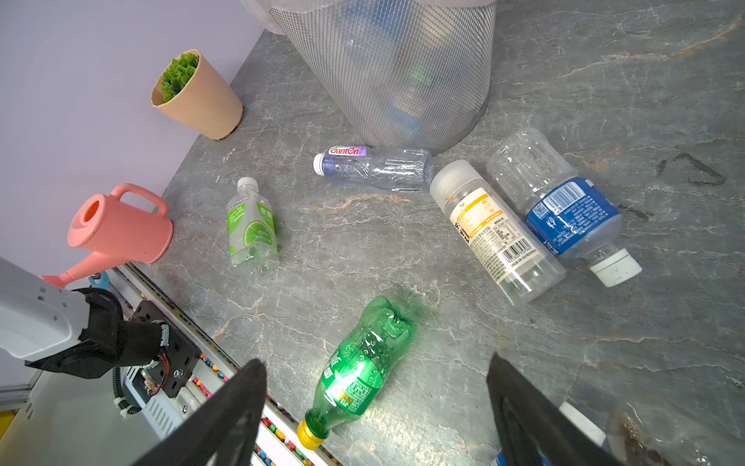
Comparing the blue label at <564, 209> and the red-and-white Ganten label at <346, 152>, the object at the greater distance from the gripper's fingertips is the red-and-white Ganten label.
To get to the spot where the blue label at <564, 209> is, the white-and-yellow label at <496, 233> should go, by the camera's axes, 5.5 cm to the right, 2.1 cm up and 1.6 cm back.
